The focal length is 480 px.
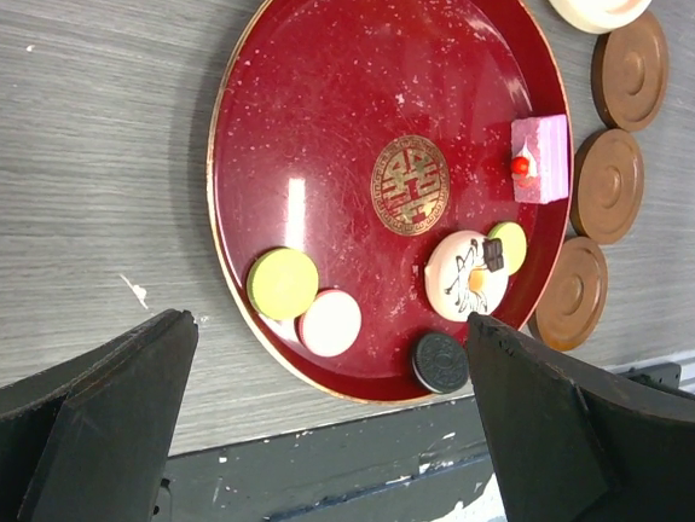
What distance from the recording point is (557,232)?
1.302 feet

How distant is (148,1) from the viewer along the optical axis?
23.7 cm

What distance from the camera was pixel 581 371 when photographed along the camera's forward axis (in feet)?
0.31

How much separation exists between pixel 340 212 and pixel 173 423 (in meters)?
0.20

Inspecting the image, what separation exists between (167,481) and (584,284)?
0.39m

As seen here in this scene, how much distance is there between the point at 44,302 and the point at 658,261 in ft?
1.93

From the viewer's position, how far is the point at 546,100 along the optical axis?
14.94 inches

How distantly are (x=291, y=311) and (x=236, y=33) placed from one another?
0.531 ft

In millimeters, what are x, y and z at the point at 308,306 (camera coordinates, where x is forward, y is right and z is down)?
(298, -24, 28)

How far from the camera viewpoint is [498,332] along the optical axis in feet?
0.41

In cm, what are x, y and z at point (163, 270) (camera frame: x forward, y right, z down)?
(26.0, -10.2, 0.5)

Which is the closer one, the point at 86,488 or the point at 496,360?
the point at 86,488

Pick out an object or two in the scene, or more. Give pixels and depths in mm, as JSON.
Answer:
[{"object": "pink cake slice", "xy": [540, 157], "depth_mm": 364}, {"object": "black rail", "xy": [349, 481], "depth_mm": 350}, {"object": "green macaron", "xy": [282, 282], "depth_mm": 284}, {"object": "white iced donut", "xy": [464, 276], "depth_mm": 333}, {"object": "dark cookie", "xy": [440, 363], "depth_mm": 344}, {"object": "pink macaron", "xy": [330, 322], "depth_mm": 308}]

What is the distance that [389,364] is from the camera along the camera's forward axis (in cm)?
34.9

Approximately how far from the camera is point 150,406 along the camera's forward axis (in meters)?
0.11

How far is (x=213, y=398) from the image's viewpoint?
0.937 feet

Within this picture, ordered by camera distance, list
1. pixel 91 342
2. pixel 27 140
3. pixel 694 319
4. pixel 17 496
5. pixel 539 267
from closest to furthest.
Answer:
pixel 17 496 → pixel 27 140 → pixel 91 342 → pixel 539 267 → pixel 694 319

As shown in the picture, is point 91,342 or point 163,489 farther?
point 163,489
